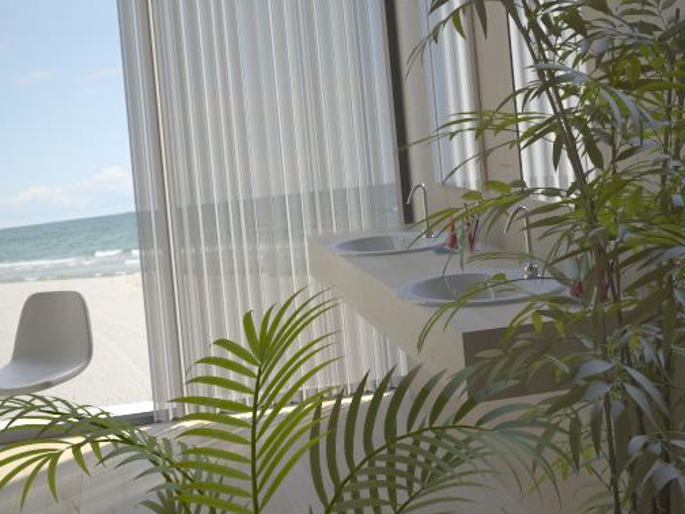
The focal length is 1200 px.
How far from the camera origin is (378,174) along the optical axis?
5.45 m

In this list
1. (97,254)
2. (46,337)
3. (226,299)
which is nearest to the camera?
(46,337)

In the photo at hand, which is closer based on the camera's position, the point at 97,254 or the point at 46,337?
the point at 46,337

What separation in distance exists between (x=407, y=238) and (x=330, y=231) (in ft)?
2.00

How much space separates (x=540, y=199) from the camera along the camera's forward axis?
3886 mm

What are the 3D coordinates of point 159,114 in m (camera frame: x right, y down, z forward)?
(-0.80, -0.62, 5.25)

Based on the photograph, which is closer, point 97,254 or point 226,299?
point 226,299

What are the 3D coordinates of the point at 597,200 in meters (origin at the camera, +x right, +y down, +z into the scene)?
(0.37, -0.08, 1.75)

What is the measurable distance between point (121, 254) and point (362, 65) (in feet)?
34.7

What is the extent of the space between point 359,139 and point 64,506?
201 cm

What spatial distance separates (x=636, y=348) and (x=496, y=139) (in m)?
2.24

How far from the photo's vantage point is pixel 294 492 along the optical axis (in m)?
4.38

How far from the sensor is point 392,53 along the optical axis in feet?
18.0

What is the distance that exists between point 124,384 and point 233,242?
10775 mm

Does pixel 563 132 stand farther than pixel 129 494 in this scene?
No

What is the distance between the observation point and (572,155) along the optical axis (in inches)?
68.4

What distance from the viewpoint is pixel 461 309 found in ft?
10.8

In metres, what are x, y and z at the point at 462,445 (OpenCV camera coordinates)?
(0.17, 0.26, 1.76)

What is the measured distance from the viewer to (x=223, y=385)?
1582mm

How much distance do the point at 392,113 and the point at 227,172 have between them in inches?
30.9

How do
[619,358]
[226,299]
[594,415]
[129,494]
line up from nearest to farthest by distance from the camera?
[594,415], [619,358], [129,494], [226,299]

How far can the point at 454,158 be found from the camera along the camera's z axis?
4.71 metres

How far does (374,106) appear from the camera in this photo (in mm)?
5394
